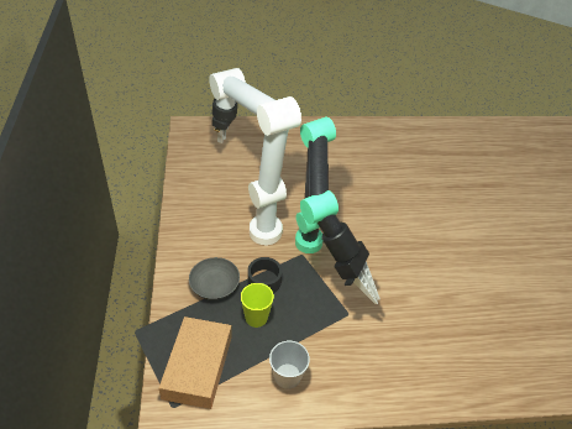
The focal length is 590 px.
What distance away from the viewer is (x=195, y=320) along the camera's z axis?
4.787 ft

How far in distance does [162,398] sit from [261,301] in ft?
1.09

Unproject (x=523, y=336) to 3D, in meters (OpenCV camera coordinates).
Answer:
(0.618, 0.319, 1.537)

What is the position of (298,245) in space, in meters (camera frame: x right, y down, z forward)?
(0.035, 0.087, 1.682)

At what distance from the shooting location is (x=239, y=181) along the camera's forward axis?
187.4 cm

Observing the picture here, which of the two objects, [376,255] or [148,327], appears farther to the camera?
[376,255]

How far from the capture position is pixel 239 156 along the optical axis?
1.95 m

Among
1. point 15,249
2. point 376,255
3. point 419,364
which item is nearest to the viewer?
point 15,249

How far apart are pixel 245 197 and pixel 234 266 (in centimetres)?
29.4

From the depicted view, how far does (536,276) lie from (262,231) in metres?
0.79

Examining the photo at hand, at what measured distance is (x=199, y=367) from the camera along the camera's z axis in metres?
1.38

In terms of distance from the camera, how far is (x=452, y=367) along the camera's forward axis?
4.817 ft

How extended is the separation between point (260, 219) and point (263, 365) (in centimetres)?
40.7

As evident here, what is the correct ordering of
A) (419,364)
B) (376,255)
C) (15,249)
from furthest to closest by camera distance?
1. (376,255)
2. (419,364)
3. (15,249)

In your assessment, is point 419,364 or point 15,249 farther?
point 419,364

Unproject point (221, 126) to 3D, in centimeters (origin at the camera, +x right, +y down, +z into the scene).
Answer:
(-18.8, -25.6, 172.6)

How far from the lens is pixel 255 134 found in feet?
6.67

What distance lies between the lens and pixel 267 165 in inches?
58.11

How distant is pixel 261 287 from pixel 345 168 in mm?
608

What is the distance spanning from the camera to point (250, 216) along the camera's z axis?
1.77m

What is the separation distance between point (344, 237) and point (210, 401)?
0.47 meters

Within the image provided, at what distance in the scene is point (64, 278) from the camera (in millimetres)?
1729
